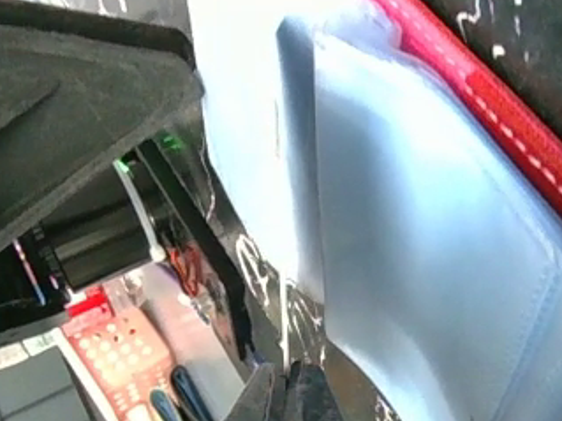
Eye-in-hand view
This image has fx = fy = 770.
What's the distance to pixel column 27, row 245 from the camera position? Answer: approx. 38 centimeters
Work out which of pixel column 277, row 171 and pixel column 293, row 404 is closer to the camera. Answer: pixel column 293, row 404
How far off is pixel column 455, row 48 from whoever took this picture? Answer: approx. 11 centimeters
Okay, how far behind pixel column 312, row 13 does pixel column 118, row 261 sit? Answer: approx. 26 centimeters
